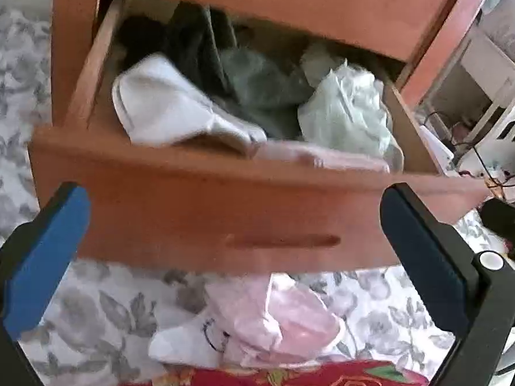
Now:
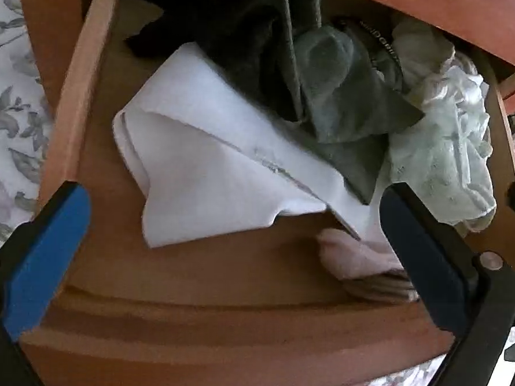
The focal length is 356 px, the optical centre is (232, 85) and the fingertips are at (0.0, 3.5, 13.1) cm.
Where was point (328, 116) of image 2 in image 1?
[245, 90]
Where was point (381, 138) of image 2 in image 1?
[291, 109]
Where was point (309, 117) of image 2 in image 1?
[232, 89]
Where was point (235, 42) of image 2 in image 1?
[180, 45]
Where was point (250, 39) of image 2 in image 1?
[188, 41]
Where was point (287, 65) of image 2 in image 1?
[213, 57]
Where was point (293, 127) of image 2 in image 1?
[224, 101]
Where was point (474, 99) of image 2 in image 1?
[364, 84]
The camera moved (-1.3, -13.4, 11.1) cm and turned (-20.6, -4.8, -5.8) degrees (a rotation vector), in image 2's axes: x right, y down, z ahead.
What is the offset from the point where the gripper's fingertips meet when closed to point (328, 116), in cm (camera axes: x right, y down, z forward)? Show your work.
Same point in image 1: (245, 90)
Lens distortion: small
Corrected for the turn = (245, 90) rotated by (20.6, 4.8, 5.8) degrees = (283, -40)
Disparity in y = -40 - 116 = -156 px
Pixels from centre = -40 - 85 = -125 px
Depth = (focal length * move down - pixels from centre * move ahead) / disparity = (356 * (-13.4) - (-125) * 11.1) / (-156) = (-4770.4 - (-1387.5)) / (-156) = -3382.9 / (-156) = 21.7 cm
Right of the camera = (x - centre x) * depth / focal length = (328 - 232) * 21.7 / 356 = 5.9 cm
Down from the camera = (y - centre y) * depth / focal length = (116 - 85) * 21.7 / 356 = 1.9 cm
From the fingertips = (right, down, depth) - fingertips = (5.9, 1.9, 21.7) - (0.0, 3.5, 13.1) = (5.9, -1.6, 8.6) cm
Between the fingers? no
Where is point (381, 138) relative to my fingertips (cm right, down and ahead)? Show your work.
Same point in image 1: (291, 109)
Lens distortion: significant, but it mostly cancels in the depth
Corrected for the turn = (291, 109) rotated by (20.6, 4.8, 5.8) degrees = (329, -15)
Disparity in y = -15 - 138 = -153 px
Pixels from centre = -15 - 85 = -100 px
Depth = (focal length * move down - pixels from centre * move ahead) / disparity = (356 * (-13.4) - (-100) * 11.1) / (-153) = (-4770.4 - (-1110)) / (-153) = -3660.4 / (-153) = 23.9 cm
Right of the camera: about 10.8 cm
Down from the camera: about 3.8 cm
From the fingertips = (right, down, depth) - fingertips = (10.8, 3.8, 23.9) - (0.0, 3.5, 13.1) = (10.8, 0.3, 10.8) cm
Between the fingers? no
